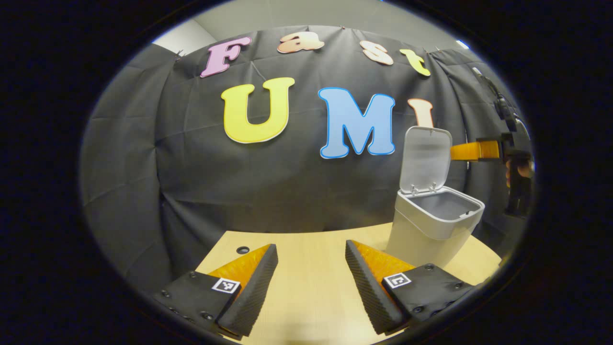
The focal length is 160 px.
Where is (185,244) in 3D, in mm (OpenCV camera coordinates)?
(-786, 487, 660)

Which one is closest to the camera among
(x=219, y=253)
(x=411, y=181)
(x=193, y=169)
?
(x=411, y=181)

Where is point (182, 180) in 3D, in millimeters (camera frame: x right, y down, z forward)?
(-629, 15, 585)

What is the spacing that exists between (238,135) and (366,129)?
524 mm

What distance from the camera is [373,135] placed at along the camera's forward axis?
0.573m

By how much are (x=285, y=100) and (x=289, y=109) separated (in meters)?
0.053

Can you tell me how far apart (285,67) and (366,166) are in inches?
24.11

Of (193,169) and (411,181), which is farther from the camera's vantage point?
(193,169)

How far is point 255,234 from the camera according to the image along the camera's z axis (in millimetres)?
631

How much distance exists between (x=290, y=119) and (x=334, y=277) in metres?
0.660

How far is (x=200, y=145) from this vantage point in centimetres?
55.8

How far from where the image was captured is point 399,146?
0.583 metres

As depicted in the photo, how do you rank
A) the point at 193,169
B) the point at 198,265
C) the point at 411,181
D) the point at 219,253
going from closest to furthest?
the point at 411,181 < the point at 219,253 < the point at 193,169 < the point at 198,265

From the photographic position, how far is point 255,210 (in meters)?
0.622

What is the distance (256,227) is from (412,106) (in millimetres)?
1000

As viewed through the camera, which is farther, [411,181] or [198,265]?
[198,265]

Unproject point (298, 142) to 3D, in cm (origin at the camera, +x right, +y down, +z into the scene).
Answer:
(-3.1, -15.6, 57.3)

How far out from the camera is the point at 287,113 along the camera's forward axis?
1.801ft

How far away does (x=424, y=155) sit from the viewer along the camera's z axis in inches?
12.78

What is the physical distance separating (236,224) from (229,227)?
58mm

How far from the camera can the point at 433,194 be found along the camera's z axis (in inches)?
13.60

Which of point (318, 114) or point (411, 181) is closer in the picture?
point (411, 181)

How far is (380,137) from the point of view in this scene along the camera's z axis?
57.4 cm
